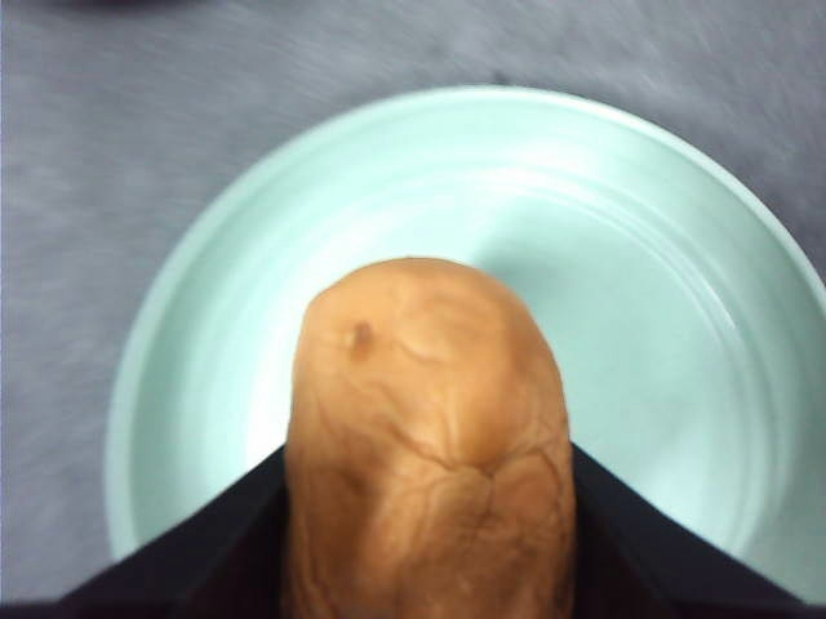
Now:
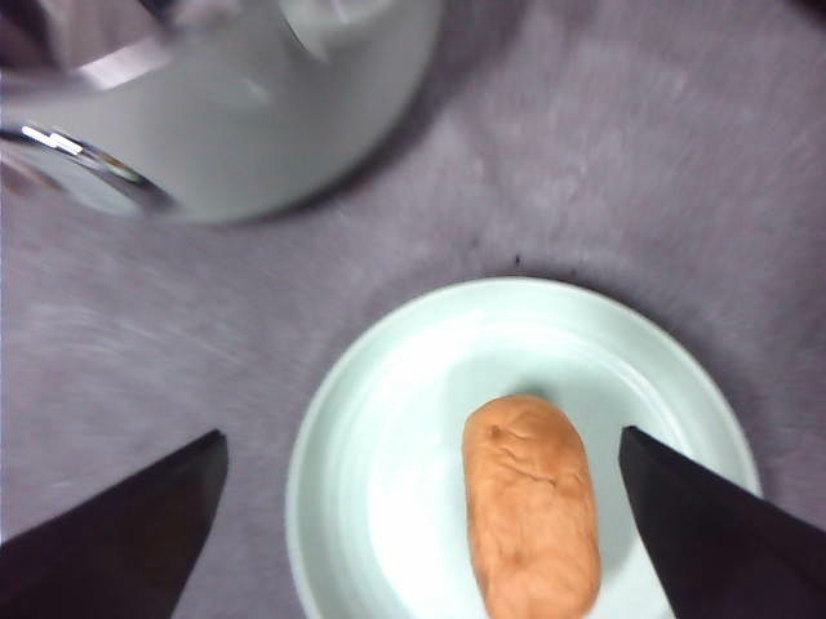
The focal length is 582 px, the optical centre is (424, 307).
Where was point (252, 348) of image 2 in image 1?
[86, 202]
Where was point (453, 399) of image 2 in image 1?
hidden
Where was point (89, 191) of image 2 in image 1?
out of view
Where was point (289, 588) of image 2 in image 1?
hidden
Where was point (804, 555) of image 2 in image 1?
on the gripper
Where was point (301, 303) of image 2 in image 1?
[165, 136]
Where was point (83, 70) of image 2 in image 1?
out of view
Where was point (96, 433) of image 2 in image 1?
out of view
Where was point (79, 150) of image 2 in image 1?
out of view
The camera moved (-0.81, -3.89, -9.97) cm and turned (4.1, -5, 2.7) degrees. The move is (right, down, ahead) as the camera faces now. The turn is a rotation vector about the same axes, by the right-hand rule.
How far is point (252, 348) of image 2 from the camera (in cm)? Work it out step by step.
Match in image 1: (86, 202)
Lens distortion: small
Corrected for the turn = (86, 202) rotated by (-4.1, 5, -2.7) degrees = (150, 262)
Shift in x = 150 - 252 = -102 px
Pixels from centre = 150 - 424 = -274 px
Depth = (focal length * move right - pixels from centre * move ahead) / shift = (582 * (-0.81) - (-274) * (-9.97)) / (-102) = (-471.42 - 2731.78) / (-102) = -3203.2 / (-102) = 31.4 cm
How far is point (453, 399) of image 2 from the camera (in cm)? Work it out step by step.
Match in image 1: hidden, so can't triangulate
Estimated depth: about 28.1 cm
